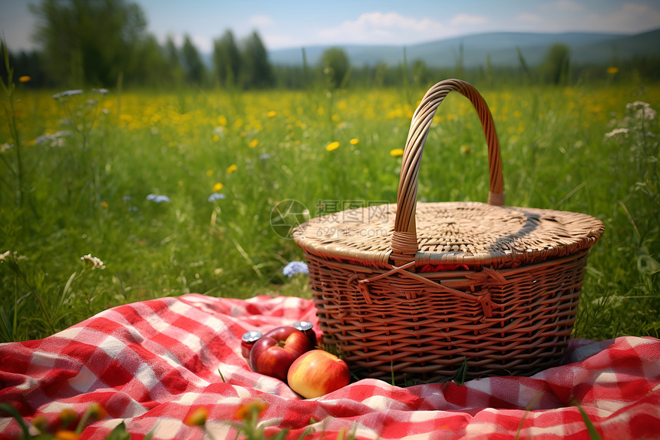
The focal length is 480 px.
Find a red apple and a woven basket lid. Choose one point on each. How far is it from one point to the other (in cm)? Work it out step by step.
Red apple: pixel (278, 351), depth ≈ 66.6 cm
Woven basket lid: pixel (452, 234), depth ≈ 63.6 cm
Difference across the image ≈ 28.3 cm
Depth difference = 66.6 - 63.6 = 3.0 cm
Distance = sqrt(difference across the image^2 + depth difference^2) = sqrt(28.3^2 + 3.0^2) = 28.5 cm
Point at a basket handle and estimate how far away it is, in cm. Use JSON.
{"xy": [414, 159], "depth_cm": 54.9}
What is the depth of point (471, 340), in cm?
58.8
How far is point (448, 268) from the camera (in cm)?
55.2
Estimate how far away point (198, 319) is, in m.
0.78
